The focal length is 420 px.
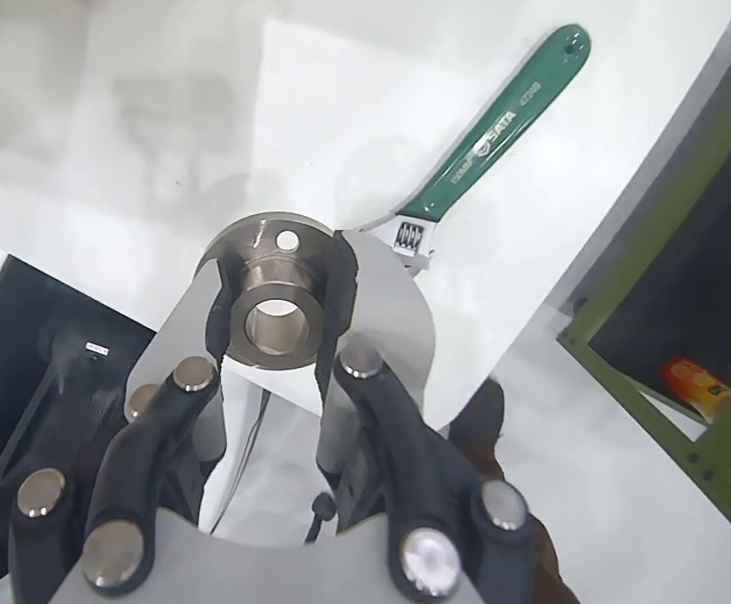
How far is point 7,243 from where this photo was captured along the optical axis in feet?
0.78

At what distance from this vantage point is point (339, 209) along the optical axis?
0.753ft

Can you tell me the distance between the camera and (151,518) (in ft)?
0.20

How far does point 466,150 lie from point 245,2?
0.443 ft

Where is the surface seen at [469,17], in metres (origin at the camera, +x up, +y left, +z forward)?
(0.135, -0.050, 0.197)

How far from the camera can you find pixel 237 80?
20.6 cm

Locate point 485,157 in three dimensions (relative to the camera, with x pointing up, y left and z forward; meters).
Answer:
(0.070, -0.057, 0.212)

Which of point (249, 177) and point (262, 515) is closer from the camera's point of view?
point (249, 177)

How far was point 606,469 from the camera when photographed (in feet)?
3.46

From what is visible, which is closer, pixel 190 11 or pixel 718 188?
pixel 190 11

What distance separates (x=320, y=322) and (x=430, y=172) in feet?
0.45

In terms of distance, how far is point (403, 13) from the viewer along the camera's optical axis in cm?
19.6

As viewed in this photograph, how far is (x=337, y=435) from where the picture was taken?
8.7cm

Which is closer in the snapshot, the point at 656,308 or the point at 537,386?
the point at 656,308

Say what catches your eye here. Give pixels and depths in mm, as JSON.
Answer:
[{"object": "metal flanged bushing", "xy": [271, 323], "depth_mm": 121}, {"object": "green-handled wrench", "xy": [506, 124], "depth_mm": 206}]

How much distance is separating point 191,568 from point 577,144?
236 mm

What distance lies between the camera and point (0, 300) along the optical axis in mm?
552

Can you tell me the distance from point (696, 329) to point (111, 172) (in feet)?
3.00
